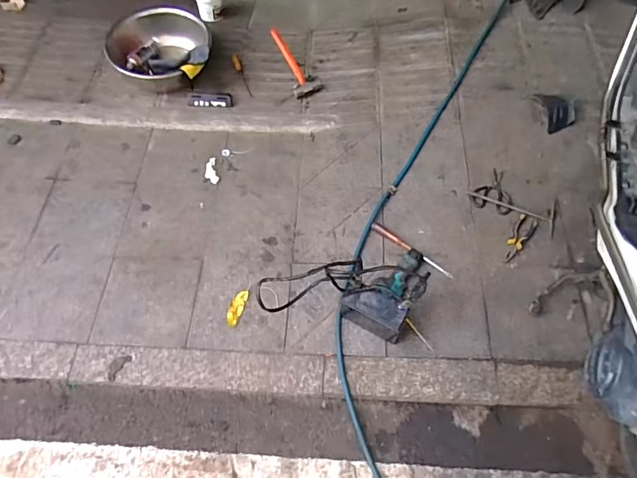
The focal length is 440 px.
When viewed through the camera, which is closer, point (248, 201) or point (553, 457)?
point (553, 457)

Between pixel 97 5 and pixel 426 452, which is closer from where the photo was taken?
pixel 426 452

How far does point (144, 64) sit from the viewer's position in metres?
1.743

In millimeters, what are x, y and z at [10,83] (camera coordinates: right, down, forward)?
(-1234, -625, 1777)

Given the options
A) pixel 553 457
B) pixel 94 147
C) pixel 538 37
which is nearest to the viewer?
pixel 553 457

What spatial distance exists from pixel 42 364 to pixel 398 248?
1112 millimetres

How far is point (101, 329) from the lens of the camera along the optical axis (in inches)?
52.58

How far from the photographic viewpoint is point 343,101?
5.637 ft

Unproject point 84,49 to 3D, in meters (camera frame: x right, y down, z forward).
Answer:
(-0.976, -0.790, 1.850)

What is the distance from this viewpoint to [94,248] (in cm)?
145.1

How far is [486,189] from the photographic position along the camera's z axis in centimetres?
148.1

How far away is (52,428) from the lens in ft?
3.882

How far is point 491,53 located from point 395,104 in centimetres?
43.9

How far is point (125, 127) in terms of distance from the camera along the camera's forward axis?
1660 mm

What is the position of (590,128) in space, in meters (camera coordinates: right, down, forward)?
(0.967, -0.391, 1.572)

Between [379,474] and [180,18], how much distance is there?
178.0 cm

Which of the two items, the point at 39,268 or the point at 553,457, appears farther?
the point at 39,268

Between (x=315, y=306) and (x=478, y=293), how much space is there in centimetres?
49.2

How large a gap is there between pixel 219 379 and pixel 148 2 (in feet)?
5.593

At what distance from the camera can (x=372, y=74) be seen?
177.0 cm

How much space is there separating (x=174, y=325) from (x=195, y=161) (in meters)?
0.620

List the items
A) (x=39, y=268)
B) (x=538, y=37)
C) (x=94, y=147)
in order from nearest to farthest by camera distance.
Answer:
(x=39, y=268) → (x=94, y=147) → (x=538, y=37)

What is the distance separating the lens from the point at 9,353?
1.291m
